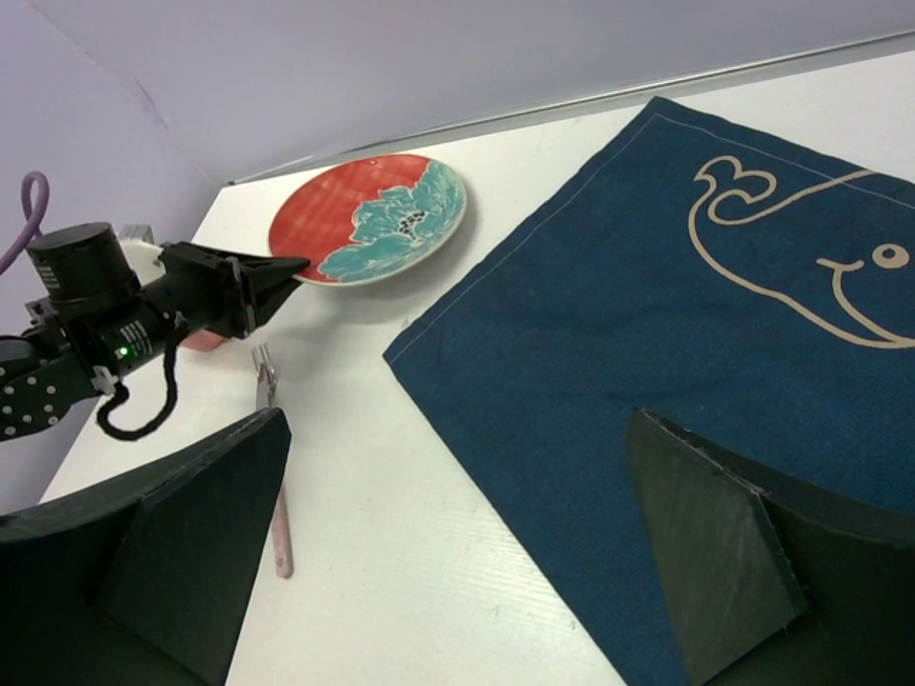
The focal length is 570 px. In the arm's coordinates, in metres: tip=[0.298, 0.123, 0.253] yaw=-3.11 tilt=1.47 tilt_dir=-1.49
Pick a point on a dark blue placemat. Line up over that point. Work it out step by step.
Dark blue placemat: pixel (712, 279)
Going straight down, the gripper lands at: (649, 591)
Error right in the image ≈ 0.085 m
Error up in the image ≈ 0.208 m
Image right, in the arm's axes = (cos(yaw), sin(yaw)) = (cos(-3.11), sin(-3.11)) = (-1.000, -0.032)
Image up, in the arm's axes = (-sin(yaw), cos(yaw)) = (0.032, -1.000)
Move = error right · image right + error up · image up = 0.085 · (-1.000, -0.032) + 0.208 · (0.032, -1.000) = (-0.078, -0.211) m
Target = tip + move = (0.298, 0.123) + (-0.078, -0.211) = (0.220, -0.088) m
Length of the move = √((-0.078)² + (-0.211)²) = 0.225 m
Lined up already (within 0.02 m)? 0.225 ≥ 0.02, so no
